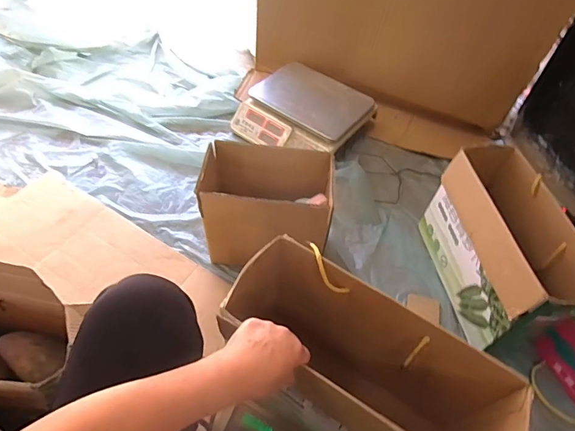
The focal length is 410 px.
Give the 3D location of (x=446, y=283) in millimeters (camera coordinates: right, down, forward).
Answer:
(372, 160, 951)

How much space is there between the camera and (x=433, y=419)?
2.115 ft

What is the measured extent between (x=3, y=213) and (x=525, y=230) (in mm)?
1228

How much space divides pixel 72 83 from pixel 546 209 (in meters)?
1.408

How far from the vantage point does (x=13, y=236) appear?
984 mm

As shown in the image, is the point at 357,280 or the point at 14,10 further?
the point at 14,10

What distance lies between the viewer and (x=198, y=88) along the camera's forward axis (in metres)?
1.359

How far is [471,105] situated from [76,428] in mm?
1236

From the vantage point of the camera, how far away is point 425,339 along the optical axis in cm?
53.4

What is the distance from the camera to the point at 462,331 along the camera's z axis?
90.6 cm

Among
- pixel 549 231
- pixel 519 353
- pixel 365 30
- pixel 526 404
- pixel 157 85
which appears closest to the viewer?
pixel 526 404

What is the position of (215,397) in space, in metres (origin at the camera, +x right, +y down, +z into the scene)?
(-0.069, 0.174, 0.390)

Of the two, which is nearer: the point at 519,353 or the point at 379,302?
the point at 379,302

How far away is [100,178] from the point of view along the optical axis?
112.2cm

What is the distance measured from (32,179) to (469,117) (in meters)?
1.255

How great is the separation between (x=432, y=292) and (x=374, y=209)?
10.46 inches

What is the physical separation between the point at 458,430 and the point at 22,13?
170.2 cm

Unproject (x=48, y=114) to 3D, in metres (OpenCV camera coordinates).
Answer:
(-0.745, -0.314, 1.275)

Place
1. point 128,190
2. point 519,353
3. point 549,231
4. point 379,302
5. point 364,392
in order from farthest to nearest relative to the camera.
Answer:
point 128,190 > point 519,353 > point 549,231 > point 364,392 > point 379,302

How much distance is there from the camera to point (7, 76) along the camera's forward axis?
4.361 ft

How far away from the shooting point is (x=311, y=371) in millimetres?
469

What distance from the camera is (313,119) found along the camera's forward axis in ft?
3.898

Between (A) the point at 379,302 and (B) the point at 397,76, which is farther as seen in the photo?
(B) the point at 397,76
